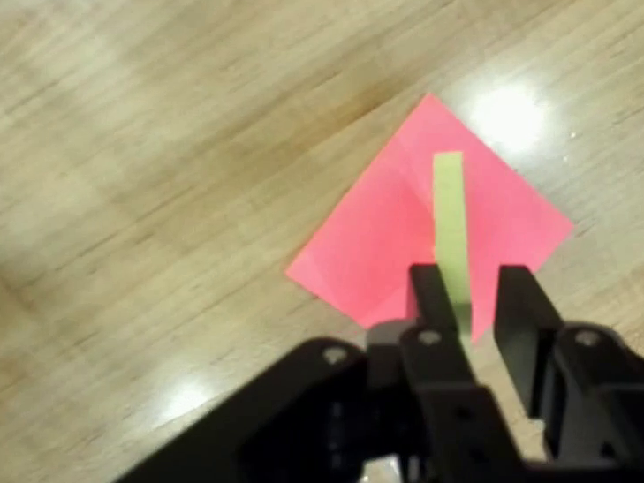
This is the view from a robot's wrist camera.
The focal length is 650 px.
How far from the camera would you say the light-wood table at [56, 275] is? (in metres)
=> 0.214 m
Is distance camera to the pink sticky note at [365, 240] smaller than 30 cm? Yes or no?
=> yes
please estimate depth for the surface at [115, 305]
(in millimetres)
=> 221 mm
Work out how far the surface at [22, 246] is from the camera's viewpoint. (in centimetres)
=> 21.0 cm
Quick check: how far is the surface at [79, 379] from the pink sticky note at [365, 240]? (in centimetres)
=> 10.9 cm
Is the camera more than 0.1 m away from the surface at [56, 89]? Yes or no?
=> yes
